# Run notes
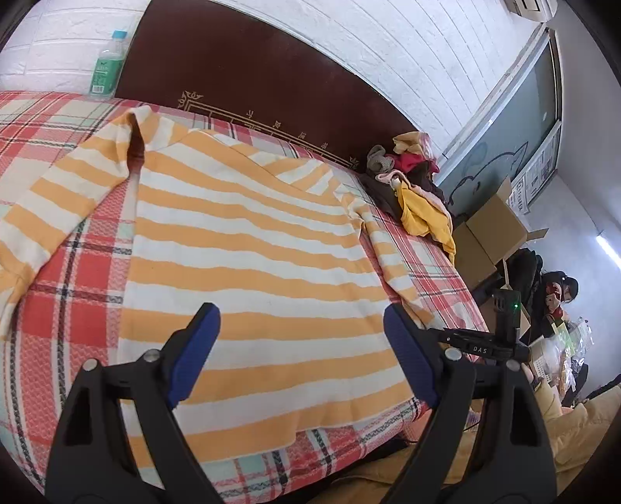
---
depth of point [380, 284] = 36.1 cm
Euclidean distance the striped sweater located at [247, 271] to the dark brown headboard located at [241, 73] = 41.6 cm
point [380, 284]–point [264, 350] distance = 23.5 cm
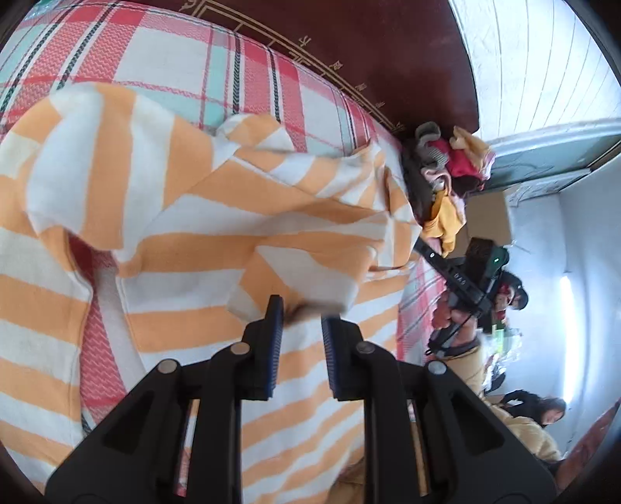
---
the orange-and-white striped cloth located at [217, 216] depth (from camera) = 13.8 cm
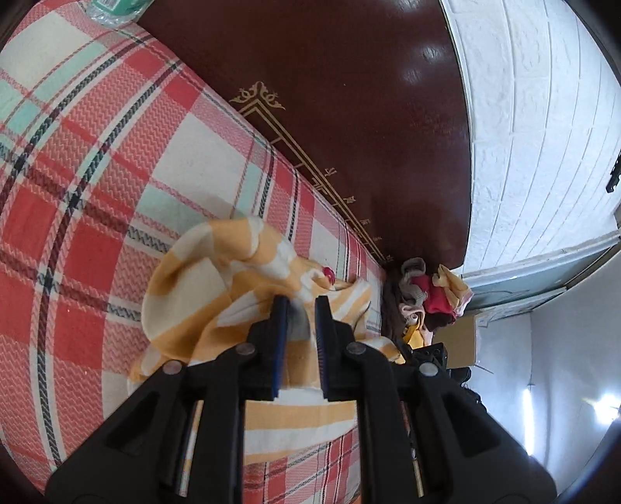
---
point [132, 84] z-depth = 11.9 cm
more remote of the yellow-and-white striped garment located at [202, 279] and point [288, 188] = Point [288, 188]
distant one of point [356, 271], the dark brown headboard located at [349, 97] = Point [356, 271]
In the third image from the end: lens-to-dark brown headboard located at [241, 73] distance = 38.3 cm
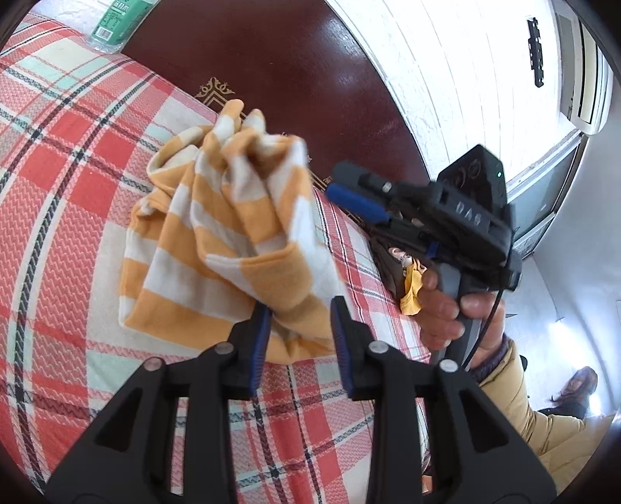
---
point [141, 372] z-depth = 5.8 cm
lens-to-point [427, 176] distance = 56.3 cm
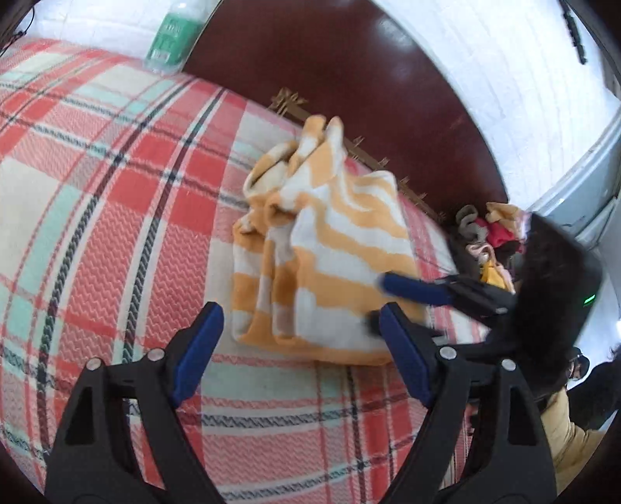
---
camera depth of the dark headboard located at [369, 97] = 32.0 cm
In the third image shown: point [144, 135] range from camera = 13.3 cm
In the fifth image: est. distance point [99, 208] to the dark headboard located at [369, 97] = 38.3 cm
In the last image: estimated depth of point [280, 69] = 27.5 cm
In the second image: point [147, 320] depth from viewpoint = 10.4 cm
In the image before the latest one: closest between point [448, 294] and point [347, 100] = Point [448, 294]
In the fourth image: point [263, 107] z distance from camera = 32.9 cm
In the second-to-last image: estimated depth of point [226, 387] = 6.2 cm
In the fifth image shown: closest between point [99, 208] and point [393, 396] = Point [99, 208]
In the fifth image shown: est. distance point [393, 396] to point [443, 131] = 45.1 cm
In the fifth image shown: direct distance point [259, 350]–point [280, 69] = 35.0 cm
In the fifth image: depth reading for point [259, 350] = 12.6 cm
